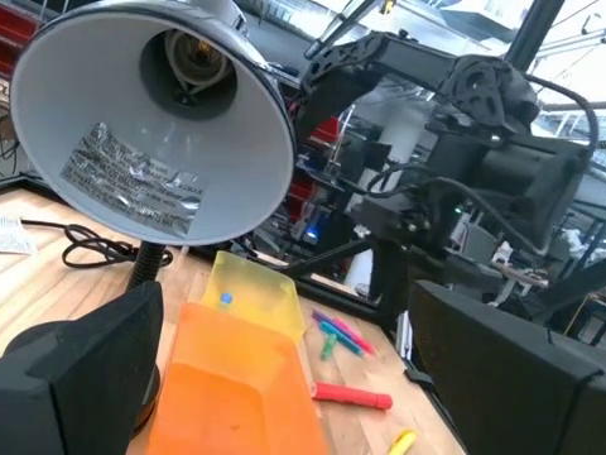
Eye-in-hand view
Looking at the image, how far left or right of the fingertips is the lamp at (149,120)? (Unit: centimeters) left: 8 cm
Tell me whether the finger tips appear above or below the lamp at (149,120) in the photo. below
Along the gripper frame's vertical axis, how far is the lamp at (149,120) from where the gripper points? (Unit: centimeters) up: 3 cm
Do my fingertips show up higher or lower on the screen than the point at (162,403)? higher
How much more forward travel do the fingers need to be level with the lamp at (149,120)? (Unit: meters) 0.17 m
